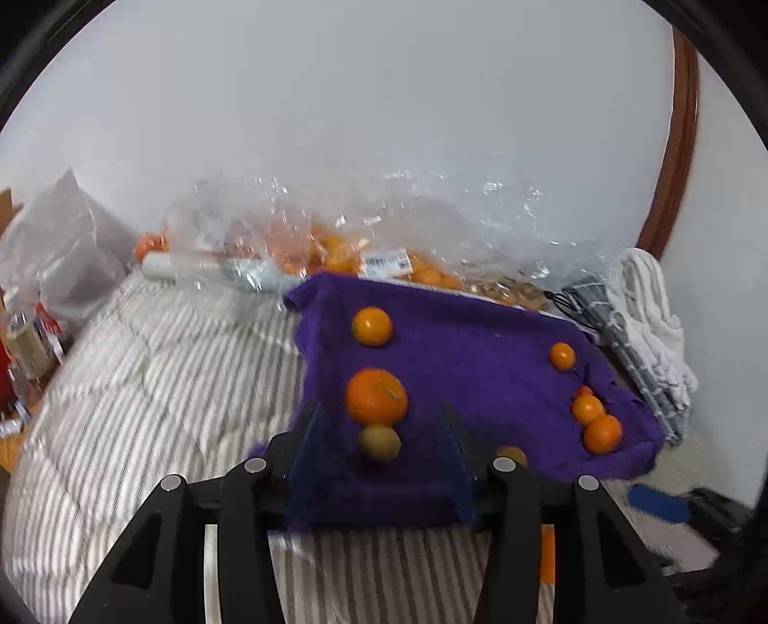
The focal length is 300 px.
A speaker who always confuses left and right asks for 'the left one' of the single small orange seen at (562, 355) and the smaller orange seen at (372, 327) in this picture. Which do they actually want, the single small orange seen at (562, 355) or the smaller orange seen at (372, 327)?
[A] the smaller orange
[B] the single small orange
B
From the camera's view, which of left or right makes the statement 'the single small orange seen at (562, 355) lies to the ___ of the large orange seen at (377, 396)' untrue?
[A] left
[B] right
A
